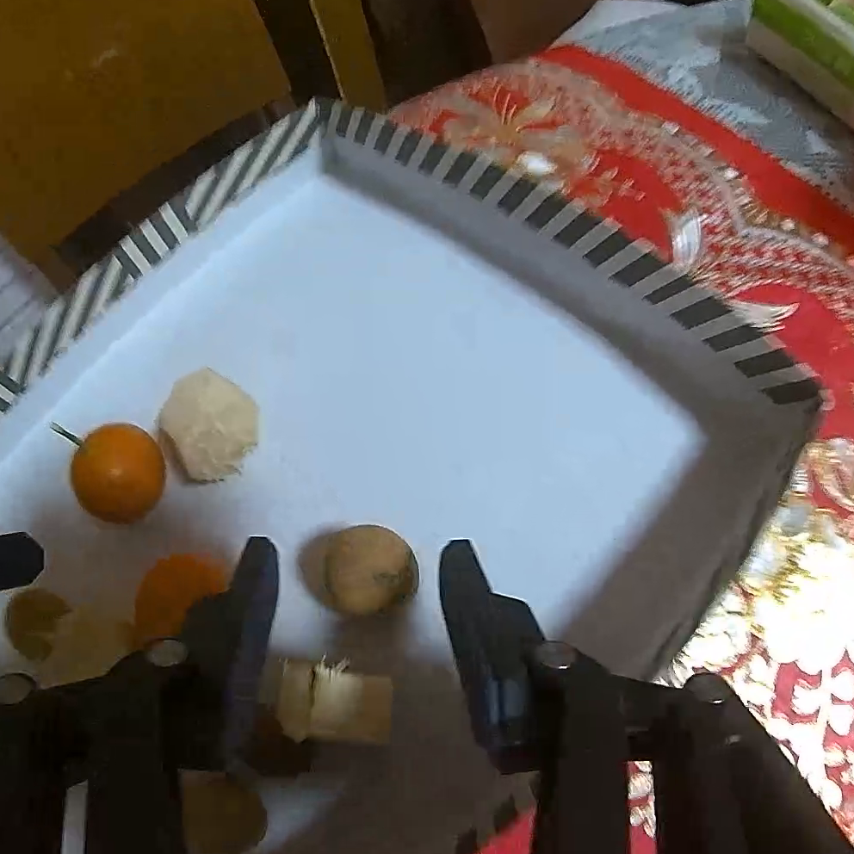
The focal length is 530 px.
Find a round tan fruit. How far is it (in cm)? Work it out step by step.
Position in the image: (371, 568)
Endpoints: (324, 586), (411, 550)
Size in the image = √((411 − 324)² + (586 − 550)²) = 94 px
Real size ≈ 2.4 cm
Distance = focal length × real size ÷ size in the image = 530 × 2.4 ÷ 94 = 13.5 cm
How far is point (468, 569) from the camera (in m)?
0.11
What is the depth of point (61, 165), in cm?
46.2
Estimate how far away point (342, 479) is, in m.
0.16
